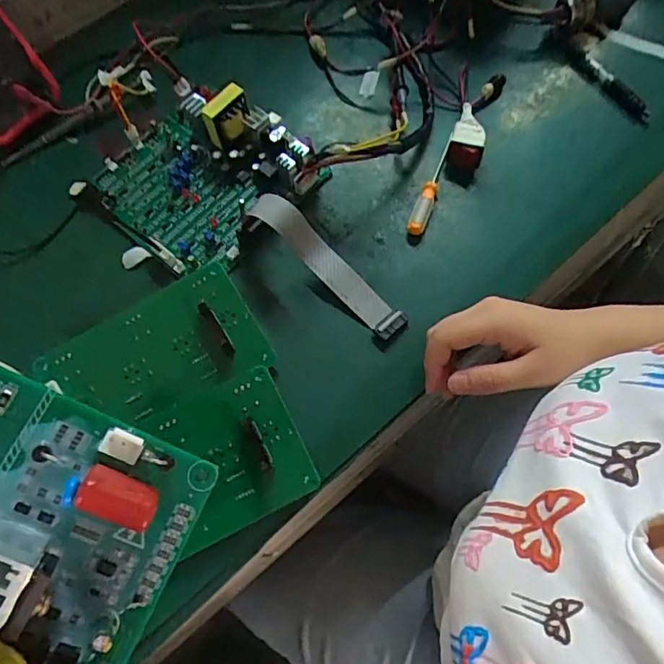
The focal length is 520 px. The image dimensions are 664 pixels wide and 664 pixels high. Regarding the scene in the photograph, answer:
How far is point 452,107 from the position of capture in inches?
19.93

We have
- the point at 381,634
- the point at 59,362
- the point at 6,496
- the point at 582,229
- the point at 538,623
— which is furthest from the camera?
the point at 381,634

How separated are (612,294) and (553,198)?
384 mm

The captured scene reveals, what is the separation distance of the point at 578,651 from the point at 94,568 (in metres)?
0.185

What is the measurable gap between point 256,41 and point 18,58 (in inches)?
8.97

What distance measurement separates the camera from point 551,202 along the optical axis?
18.80 inches

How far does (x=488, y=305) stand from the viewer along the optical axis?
14.78 inches

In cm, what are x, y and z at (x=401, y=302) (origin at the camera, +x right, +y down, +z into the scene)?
(5.9, -2.5, 43.8)

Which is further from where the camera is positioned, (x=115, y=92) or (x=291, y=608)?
(x=291, y=608)

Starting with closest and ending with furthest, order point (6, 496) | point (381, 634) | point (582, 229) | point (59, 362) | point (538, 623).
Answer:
point (6, 496) < point (538, 623) < point (59, 362) < point (582, 229) < point (381, 634)

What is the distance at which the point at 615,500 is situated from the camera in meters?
0.244

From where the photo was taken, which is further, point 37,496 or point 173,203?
point 173,203

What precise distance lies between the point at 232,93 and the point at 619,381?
38.1 cm

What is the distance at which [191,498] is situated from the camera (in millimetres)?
174

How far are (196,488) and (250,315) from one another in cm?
25.4

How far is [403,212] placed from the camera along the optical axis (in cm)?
47.3

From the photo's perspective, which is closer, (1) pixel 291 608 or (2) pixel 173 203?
(2) pixel 173 203

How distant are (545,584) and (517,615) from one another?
19 mm

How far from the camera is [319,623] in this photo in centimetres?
51.5

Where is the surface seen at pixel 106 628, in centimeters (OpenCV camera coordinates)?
(-6.9, 9.1, 15.8)

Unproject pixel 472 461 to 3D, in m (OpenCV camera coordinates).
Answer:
(0.156, 0.144, 0.572)

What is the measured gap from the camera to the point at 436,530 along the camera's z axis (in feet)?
1.901

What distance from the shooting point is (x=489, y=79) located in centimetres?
52.4
